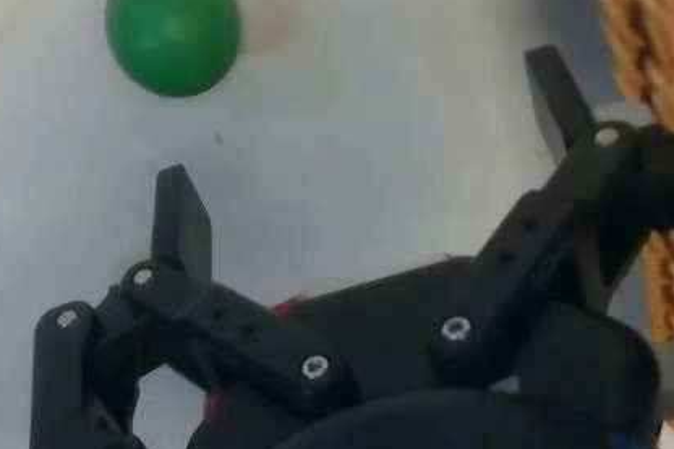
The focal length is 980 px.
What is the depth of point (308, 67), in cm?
34.2
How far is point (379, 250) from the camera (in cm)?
39.5
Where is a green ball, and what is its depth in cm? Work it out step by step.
Position in the image: (174, 15)
Edges: (106, 25), (238, 25)
Size in the image = 238 - 106 = 132 px
Actual size ≈ 4.1 cm
Distance = focal length × actual size / size in the image = 980 × 4.1 / 132 = 30.4 cm
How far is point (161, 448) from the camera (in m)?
0.489
